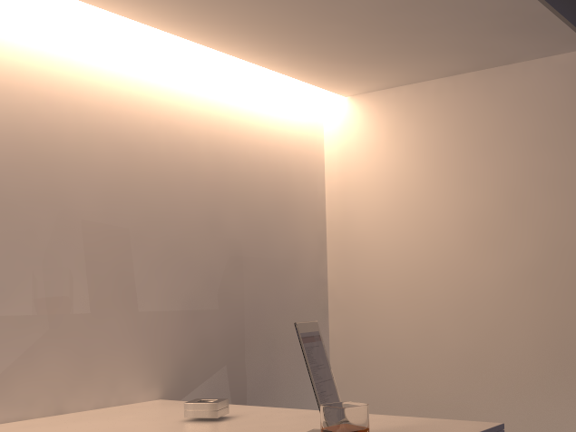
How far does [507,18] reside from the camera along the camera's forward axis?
3.27m

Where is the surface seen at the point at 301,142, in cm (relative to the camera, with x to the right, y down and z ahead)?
(7, -40, 434)

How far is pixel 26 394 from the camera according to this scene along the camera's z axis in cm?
283

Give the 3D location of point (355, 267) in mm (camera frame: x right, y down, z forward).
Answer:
(363, 278, 4335)

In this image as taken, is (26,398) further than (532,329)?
No

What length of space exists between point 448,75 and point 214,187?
1.33 meters

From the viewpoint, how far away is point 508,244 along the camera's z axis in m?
3.83

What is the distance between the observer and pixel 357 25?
332 centimetres

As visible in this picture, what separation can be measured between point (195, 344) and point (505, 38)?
1.90 metres

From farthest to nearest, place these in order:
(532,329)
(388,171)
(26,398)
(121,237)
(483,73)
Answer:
(388,171) > (483,73) > (532,329) > (121,237) > (26,398)

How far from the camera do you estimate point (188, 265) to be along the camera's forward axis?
3550 mm

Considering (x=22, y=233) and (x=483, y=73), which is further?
(x=483, y=73)

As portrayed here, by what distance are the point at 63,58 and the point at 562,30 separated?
2049mm

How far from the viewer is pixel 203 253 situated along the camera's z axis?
143 inches

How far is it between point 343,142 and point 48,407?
2.23 meters

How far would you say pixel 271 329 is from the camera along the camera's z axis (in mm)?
3990

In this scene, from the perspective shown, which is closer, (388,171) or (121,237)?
(121,237)

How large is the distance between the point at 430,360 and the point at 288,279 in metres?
0.83

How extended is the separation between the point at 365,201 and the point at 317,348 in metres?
2.06

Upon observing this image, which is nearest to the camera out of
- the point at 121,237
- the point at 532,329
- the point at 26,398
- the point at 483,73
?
the point at 26,398

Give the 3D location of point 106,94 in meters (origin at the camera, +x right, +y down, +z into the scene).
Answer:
(-0.73, -0.48, 3.26)

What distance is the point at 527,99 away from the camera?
384 cm

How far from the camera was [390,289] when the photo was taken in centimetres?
419
